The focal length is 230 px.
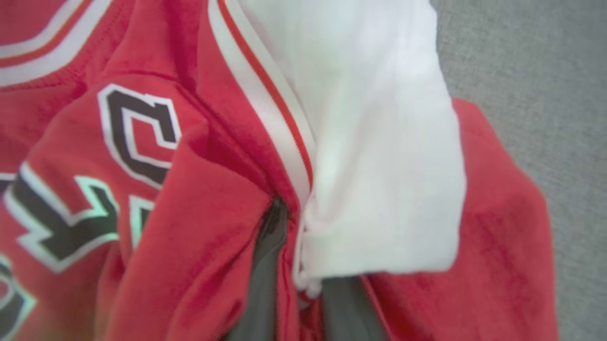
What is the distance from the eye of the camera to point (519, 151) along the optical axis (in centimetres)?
10.8

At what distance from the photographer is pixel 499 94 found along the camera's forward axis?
0.114 meters

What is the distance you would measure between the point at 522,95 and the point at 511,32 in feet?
0.122

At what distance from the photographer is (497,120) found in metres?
0.111

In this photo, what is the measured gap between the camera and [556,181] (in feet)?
0.347

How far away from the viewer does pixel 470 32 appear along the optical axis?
120 mm

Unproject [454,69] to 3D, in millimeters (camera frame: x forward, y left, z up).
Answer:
(116, -78, 49)

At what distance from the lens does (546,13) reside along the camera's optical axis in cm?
12.2

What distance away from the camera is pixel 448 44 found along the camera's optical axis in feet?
0.389

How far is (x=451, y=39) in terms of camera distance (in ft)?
0.391

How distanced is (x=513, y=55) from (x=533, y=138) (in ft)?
0.149

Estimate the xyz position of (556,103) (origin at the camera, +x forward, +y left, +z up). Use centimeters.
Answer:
(11.2, -13.1, 3.2)
